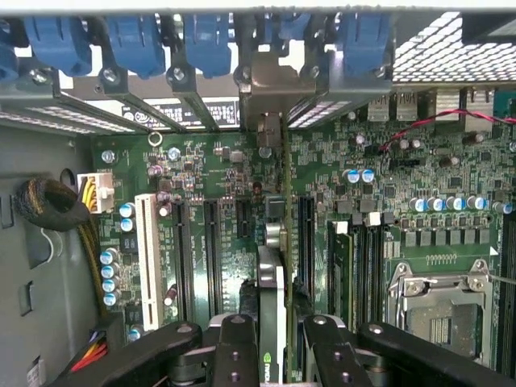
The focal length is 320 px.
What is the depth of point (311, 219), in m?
0.205
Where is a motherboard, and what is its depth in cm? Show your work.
Pixel: (397, 239)
Edge pixels: (111, 213), (501, 243)
Size in the image = sqrt((501 - 111)**2 + (243 - 213)**2) = 391 px
True size ~ 26.6 cm
Depth = focal length * true size / size in the image = 320 * 26.6 / 391 = 21.8 cm
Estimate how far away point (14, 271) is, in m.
0.141
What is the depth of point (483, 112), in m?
0.180
